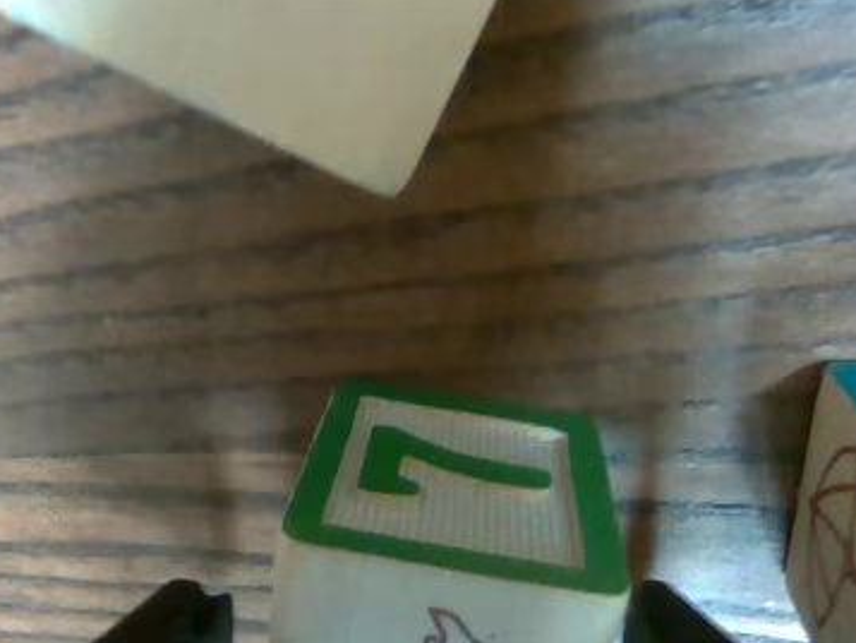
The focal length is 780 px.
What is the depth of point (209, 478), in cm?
10.0
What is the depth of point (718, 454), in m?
0.090
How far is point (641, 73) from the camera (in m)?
0.073
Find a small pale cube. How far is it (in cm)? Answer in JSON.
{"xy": [451, 579], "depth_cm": 6.6}
